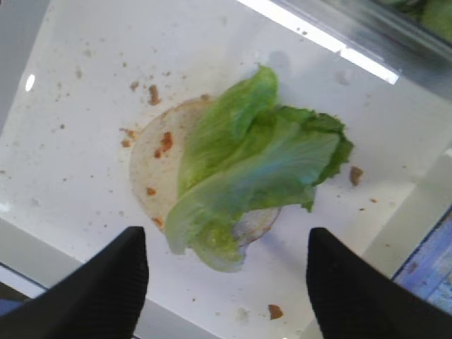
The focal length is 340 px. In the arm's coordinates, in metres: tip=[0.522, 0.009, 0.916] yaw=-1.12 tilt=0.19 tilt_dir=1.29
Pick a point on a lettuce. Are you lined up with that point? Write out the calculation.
Lettuce: pixel (258, 155)
Going straight down, the gripper lands at: (242, 196)
Error right in the image ≈ 0.007 m
Error up in the image ≈ 0.023 m
Image right, in the arm's axes = (cos(yaw), sin(yaw)) = (cos(-1.12), sin(-1.12)) = (0.436, -0.900)
Image up, in the arm's axes = (-sin(yaw), cos(yaw)) = (0.900, 0.436)
Move = error right × image right + error up × image up = 0.007 × (0.436, -0.900) + 0.023 × (0.900, 0.436) = (0.024, 0.004) m
Target = tip + move = (0.522, 0.009) + (0.024, 0.004) = (0.546, 0.013) m
Length of the move = √(0.024² + 0.004²) = 0.024 m
Lined up (within 0.02 m)? 0.024 ≥ 0.02, so no
